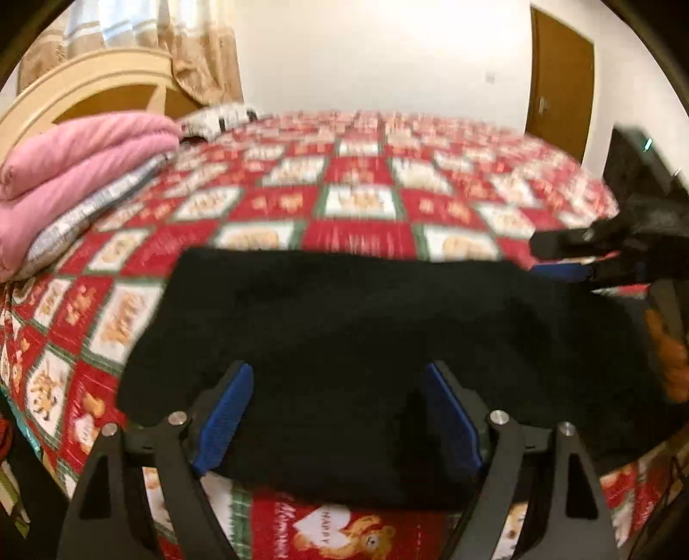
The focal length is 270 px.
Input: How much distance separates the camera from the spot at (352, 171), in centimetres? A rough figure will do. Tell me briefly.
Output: The spot at (352, 171) lies at roughly 36 cm from the camera.
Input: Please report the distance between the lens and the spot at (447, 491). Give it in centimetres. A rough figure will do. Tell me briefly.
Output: The camera is separated from the spot at (447, 491) by 9 cm.
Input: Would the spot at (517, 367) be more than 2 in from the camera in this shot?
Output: yes
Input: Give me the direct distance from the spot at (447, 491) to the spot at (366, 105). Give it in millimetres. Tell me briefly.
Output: The 3D distance between the spot at (447, 491) and the spot at (366, 105) comes to 2280 mm.
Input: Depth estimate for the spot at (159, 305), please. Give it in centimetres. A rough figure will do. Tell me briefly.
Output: The range from the camera to the spot at (159, 305) is 14 cm.
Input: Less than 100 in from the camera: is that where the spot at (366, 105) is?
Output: yes
